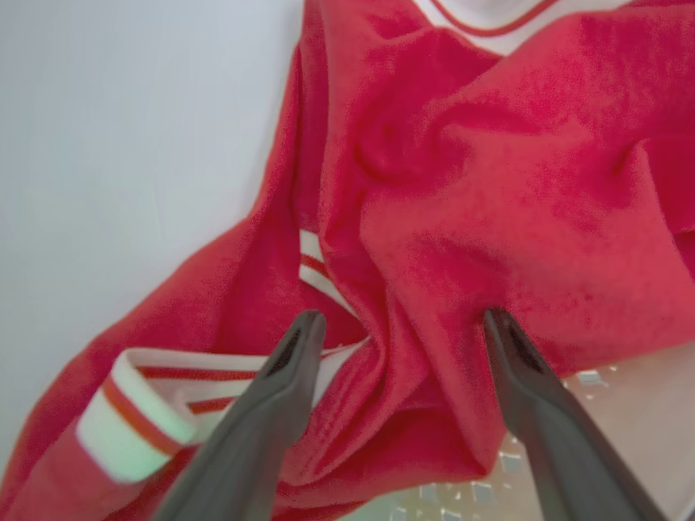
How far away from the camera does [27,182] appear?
0.146 metres

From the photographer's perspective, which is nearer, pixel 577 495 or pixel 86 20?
pixel 577 495

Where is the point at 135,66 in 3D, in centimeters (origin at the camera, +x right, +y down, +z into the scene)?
(-7.4, -6.9, 15.2)

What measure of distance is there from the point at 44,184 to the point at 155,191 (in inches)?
1.37

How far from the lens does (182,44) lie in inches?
6.12

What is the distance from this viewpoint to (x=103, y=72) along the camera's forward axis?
5.89 inches

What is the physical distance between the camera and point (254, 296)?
14.2 centimetres

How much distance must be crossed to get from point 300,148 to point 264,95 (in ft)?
0.095

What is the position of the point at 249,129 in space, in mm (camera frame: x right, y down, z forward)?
(-37, -50, 161)

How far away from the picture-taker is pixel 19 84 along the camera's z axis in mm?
143

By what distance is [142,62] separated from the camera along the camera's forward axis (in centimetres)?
15.3

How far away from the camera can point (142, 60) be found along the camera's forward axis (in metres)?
0.153

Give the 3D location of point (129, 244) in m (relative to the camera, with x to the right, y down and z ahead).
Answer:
(-0.078, -0.006, 0.152)

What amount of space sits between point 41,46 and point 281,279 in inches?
4.39

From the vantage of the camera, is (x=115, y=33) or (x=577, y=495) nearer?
(x=577, y=495)

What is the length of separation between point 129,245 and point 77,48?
0.069 m

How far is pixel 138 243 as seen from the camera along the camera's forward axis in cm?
15.3

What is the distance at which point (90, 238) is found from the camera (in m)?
0.148

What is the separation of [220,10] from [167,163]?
61 millimetres

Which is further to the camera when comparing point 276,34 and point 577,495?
point 276,34
